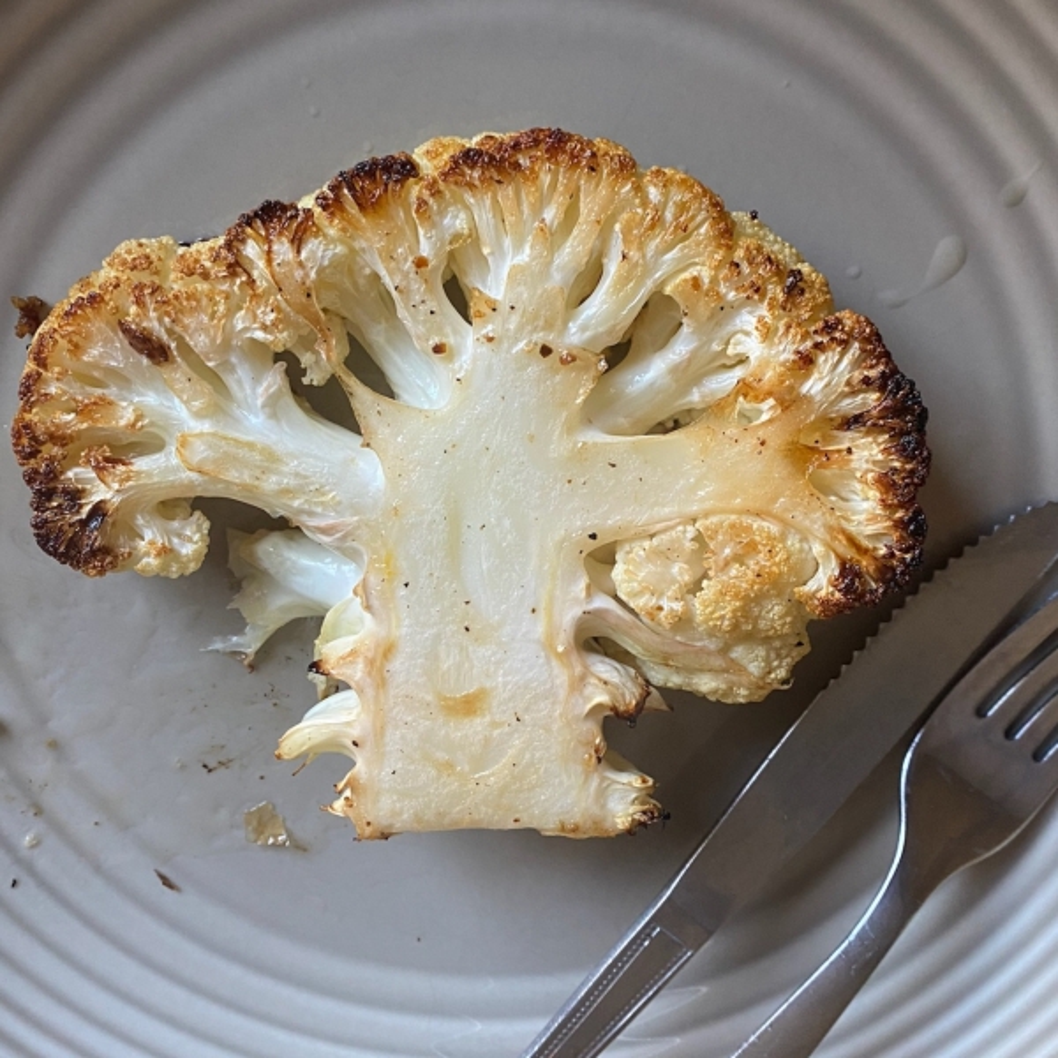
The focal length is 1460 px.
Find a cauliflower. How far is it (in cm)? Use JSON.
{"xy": [485, 461], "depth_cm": 24.6}
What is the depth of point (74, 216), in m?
0.280
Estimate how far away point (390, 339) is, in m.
0.255
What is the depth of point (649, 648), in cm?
24.8
